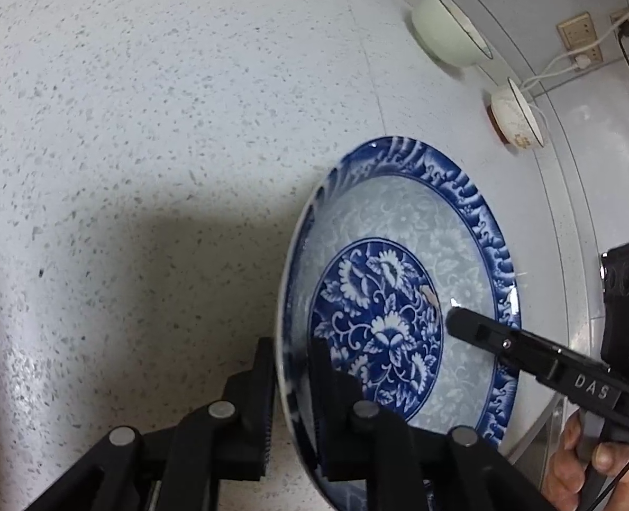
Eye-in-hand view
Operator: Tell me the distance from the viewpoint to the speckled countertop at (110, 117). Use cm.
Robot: 11 centimetres
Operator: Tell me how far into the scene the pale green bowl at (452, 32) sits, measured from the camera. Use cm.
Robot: 28 centimetres
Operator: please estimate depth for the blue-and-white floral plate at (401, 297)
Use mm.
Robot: 169 millimetres
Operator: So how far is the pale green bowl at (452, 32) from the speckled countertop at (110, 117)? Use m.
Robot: 0.35 metres
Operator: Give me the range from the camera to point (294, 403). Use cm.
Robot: 8 centimetres
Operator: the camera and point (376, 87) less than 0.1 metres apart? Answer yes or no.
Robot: No
